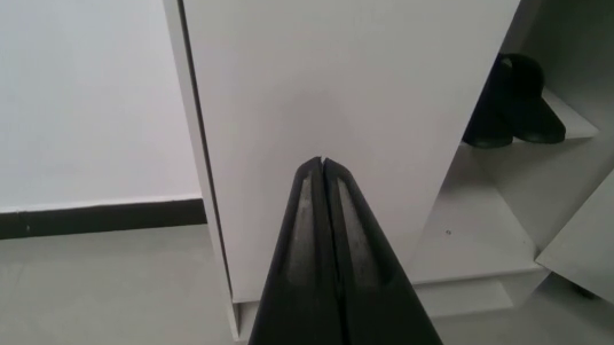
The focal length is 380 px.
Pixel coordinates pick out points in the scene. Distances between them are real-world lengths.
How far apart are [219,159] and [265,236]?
0.13 m

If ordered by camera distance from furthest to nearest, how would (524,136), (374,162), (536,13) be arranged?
(536,13) → (524,136) → (374,162)

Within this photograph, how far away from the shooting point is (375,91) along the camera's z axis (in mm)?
336

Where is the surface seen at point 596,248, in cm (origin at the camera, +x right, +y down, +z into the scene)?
(42.5, 11.2, 56.4)

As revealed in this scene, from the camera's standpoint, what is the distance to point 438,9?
0.30 metres

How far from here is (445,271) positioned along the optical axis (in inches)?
24.77

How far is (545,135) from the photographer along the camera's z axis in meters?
0.50

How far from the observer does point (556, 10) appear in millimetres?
605

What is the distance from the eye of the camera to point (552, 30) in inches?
24.18

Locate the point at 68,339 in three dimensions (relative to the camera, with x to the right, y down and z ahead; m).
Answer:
(-0.430, 0.301, 0.646)

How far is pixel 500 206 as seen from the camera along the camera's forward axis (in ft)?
2.40

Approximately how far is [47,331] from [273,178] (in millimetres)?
589

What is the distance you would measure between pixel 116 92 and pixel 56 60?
91 mm

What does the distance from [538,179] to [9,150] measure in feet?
3.03

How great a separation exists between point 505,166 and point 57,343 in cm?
88.8

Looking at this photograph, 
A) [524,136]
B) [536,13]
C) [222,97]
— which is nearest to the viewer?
[222,97]

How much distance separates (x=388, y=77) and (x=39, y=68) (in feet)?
1.77

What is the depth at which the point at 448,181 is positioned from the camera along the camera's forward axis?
0.77 m

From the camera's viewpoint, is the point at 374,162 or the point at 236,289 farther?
the point at 236,289

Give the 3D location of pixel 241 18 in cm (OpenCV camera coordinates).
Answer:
(-4.7, -10.8, 26.8)

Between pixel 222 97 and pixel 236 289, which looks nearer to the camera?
pixel 222 97

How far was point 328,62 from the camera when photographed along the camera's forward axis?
1.007 feet

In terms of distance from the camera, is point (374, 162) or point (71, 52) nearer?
point (374, 162)
